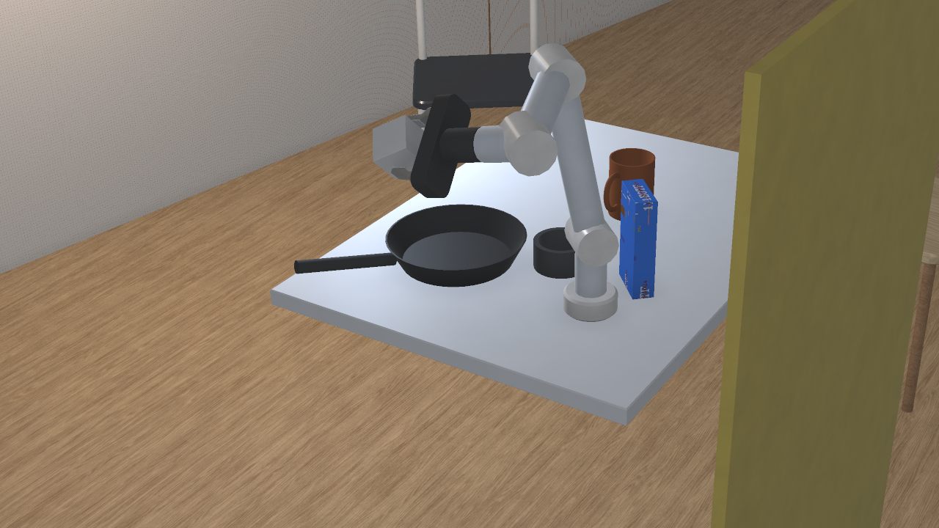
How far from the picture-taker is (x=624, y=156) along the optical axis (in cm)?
232.3

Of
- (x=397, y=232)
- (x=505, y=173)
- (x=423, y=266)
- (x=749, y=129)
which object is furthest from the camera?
(x=505, y=173)

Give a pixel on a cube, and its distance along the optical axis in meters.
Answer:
(396, 144), 1.810 meters

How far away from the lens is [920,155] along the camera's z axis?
2217 mm

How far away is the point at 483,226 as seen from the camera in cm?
227.1

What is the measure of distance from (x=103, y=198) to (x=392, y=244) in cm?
237.5

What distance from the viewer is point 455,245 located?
2.24 meters

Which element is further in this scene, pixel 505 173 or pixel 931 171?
pixel 505 173

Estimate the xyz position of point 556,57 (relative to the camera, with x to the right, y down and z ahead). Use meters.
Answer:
(0.121, -0.289, 1.802)

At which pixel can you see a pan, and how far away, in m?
(441,246), 2.234 m

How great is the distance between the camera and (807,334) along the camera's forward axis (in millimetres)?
1892

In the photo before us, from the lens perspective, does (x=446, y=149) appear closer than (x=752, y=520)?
Yes

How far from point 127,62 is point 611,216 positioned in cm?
238.9

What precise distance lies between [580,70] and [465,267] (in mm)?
482

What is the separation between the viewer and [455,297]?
2089mm

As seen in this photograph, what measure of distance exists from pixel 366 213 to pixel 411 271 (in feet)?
7.54

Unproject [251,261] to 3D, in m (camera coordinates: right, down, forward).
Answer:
(-0.697, -0.008, 4.122)

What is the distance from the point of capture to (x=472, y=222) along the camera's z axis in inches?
89.66

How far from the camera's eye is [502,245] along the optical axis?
223.1cm
